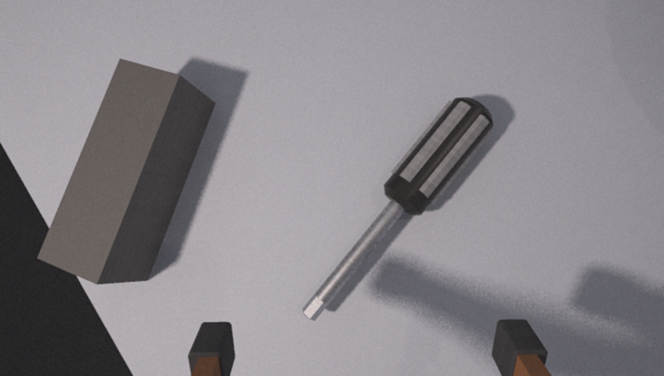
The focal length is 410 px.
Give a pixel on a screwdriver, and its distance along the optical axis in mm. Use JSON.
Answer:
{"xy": [415, 184], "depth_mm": 180}

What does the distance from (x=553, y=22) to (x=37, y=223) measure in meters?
1.49

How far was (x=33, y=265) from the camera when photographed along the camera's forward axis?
1.25 m

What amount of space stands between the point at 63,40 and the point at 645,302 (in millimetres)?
344

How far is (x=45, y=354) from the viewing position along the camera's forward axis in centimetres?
119.2

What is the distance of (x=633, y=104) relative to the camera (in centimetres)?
18.9

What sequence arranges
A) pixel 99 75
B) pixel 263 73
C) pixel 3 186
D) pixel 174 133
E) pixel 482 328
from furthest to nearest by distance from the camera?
pixel 3 186, pixel 99 75, pixel 263 73, pixel 174 133, pixel 482 328

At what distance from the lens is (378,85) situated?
0.705 feet

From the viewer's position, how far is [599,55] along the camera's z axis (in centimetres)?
19.6

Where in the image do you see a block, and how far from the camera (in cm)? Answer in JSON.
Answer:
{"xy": [128, 176], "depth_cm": 19.3}

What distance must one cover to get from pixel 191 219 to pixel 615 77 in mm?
220

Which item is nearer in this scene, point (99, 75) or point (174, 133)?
point (174, 133)

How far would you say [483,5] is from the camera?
211mm

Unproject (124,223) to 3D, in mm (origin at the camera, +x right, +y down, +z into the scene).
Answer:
(-96, 16, 191)

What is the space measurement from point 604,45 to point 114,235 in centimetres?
24.5

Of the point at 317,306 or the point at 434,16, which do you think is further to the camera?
the point at 434,16

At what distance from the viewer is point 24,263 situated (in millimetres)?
1258

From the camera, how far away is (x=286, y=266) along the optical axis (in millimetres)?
208

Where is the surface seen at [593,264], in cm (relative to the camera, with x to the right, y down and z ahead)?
(11.5, 3.3, 18.1)
